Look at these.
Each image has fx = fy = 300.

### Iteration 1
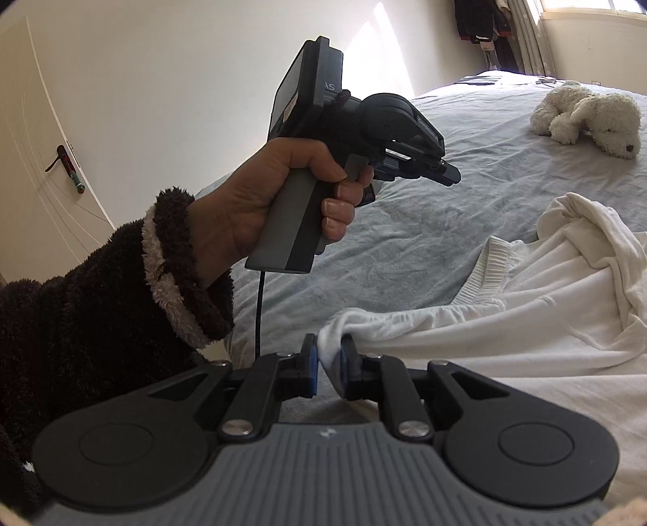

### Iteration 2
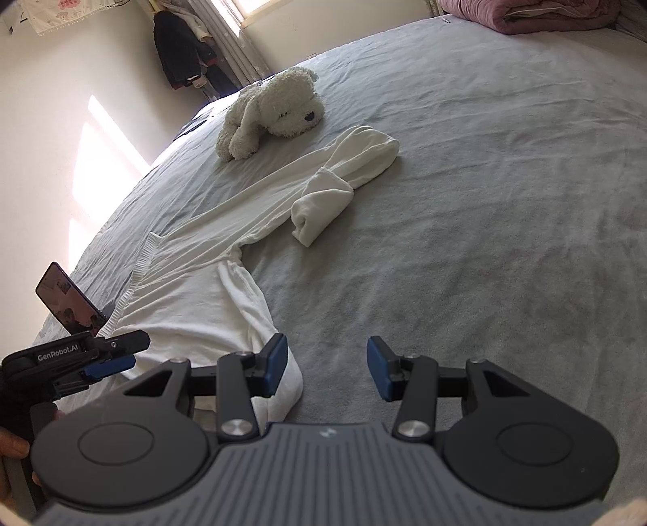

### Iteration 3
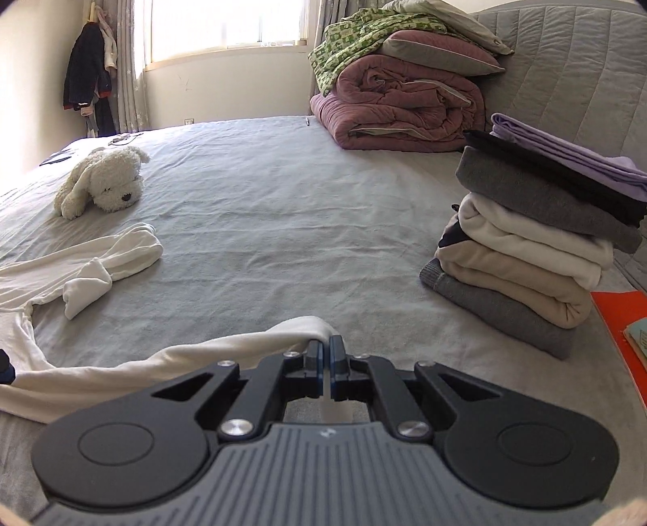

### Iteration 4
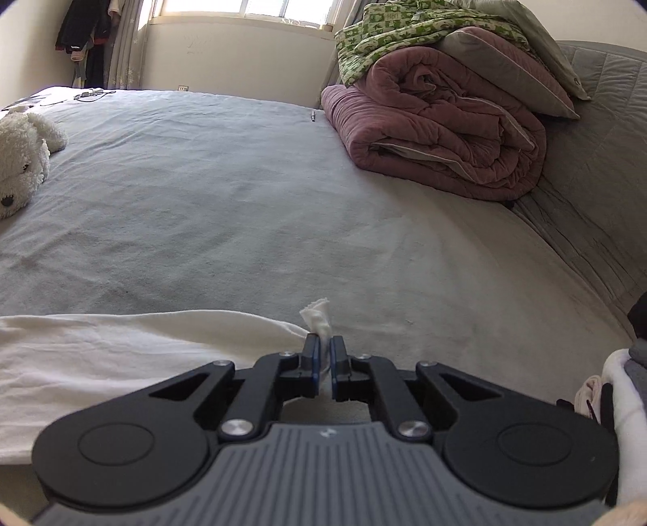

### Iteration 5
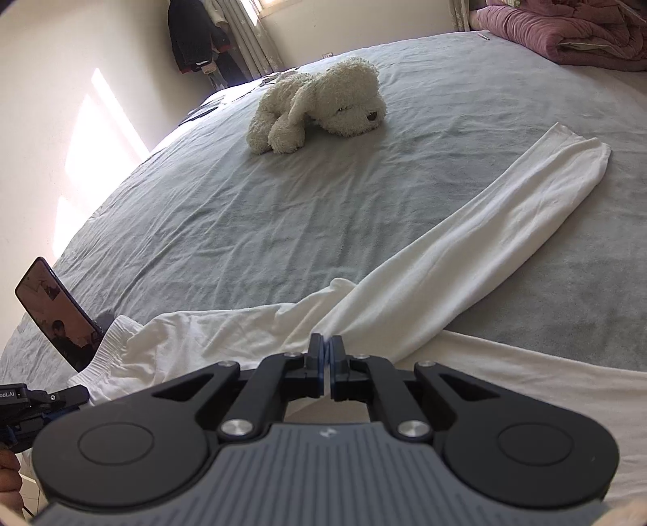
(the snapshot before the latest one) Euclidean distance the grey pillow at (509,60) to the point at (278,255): 61.5 cm
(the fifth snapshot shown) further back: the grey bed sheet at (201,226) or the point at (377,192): the grey bed sheet at (201,226)
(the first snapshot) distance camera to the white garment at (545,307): 15.8 cm
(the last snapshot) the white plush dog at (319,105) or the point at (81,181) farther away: the point at (81,181)
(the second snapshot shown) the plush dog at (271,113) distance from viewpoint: 48.4 cm
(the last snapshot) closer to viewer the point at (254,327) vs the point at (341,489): the point at (341,489)
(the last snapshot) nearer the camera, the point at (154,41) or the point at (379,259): the point at (379,259)
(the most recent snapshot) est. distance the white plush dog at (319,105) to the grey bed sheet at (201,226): 25.4 cm
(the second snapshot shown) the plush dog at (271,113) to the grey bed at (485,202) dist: 41.4 cm
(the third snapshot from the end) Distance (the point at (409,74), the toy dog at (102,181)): 86.4 cm
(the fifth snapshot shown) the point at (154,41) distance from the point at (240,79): 83.1 cm
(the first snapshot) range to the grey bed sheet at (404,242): 33.6 cm
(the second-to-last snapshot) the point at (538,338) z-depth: 27.4 cm
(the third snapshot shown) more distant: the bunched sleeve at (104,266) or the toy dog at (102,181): the toy dog
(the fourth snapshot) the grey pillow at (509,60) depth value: 42.4 cm
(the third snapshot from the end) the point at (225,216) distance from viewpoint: 46.5 cm
